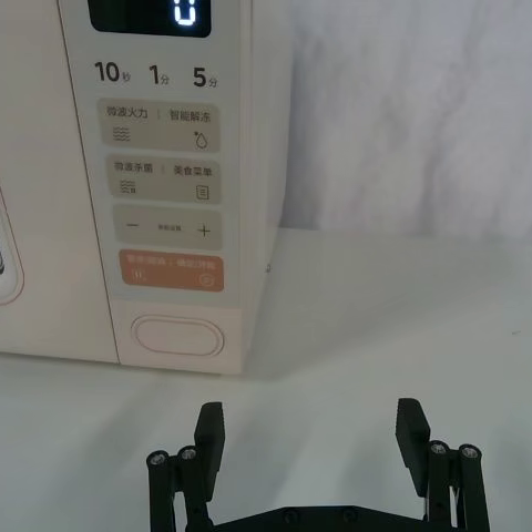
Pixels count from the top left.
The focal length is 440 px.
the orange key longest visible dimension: 57 mm
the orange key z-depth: 242 mm
